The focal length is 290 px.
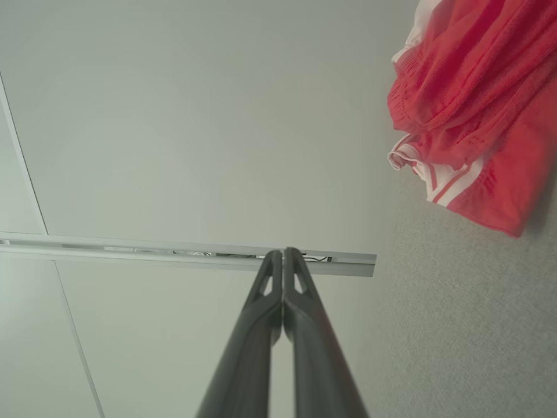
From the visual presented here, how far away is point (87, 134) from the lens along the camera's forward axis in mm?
747

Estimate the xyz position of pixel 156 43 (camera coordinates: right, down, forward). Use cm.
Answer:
(-28.1, -37.9, 68.4)

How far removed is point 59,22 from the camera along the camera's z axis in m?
0.677

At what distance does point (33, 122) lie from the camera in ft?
2.438

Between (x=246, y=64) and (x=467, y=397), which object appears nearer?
(x=467, y=397)

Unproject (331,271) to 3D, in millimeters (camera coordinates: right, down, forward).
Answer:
(154, 184, 820)

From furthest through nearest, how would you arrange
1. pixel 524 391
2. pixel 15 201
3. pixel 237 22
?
pixel 15 201 > pixel 237 22 > pixel 524 391

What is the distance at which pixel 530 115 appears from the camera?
17.6 cm

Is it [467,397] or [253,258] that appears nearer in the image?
[467,397]

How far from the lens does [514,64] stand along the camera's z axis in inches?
6.93

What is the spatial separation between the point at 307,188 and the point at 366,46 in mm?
349

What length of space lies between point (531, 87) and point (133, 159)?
79.3 cm

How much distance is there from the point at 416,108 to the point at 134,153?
722 mm

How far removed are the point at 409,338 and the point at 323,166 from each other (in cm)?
51.4

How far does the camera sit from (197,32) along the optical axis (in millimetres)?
675

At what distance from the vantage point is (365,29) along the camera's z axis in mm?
658

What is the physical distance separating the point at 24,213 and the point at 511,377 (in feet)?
3.599

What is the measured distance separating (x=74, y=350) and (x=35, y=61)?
0.891m

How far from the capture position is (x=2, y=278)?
886mm

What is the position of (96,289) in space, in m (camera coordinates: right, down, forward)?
(-0.569, 0.251, 0.874)

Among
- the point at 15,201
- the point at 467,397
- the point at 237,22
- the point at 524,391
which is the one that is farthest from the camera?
the point at 15,201

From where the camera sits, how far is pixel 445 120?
209 mm

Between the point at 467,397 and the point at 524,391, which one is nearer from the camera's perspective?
the point at 524,391
